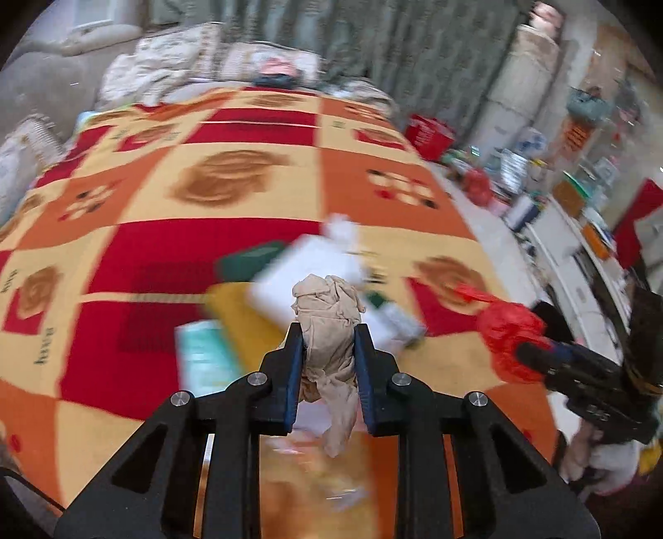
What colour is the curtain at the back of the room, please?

Grey-green

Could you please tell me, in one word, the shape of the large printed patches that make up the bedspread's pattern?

Rectangular

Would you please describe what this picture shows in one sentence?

A black gripper holds a crumpled beige piece of material above a bed with a patterned cover and a pile of small items on it, in a cluttered bedroom.

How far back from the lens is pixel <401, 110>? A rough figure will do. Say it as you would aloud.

seventy-two inches

